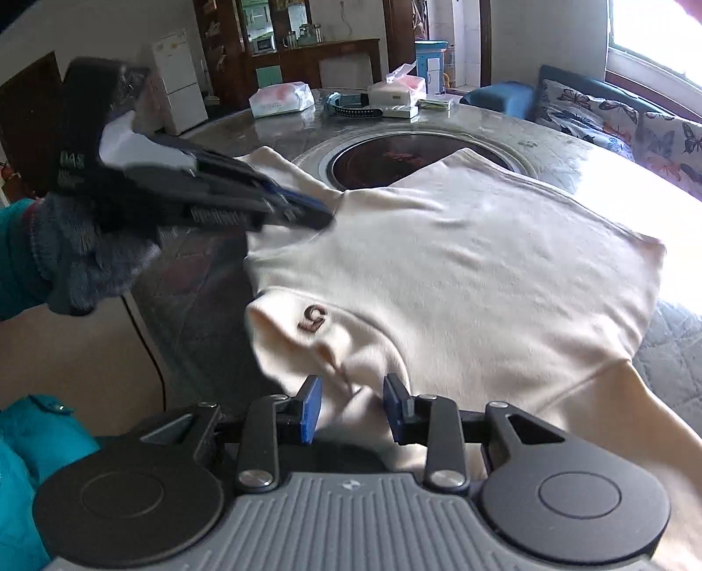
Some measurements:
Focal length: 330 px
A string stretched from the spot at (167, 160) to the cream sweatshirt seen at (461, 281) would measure 206 mm.
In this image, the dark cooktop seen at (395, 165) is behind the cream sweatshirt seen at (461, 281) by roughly 160 mm.
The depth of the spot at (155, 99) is 3115 mm.
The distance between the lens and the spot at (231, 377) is 194 mm.
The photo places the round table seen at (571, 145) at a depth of 421 mm.
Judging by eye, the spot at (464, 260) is 237 mm from the camera.
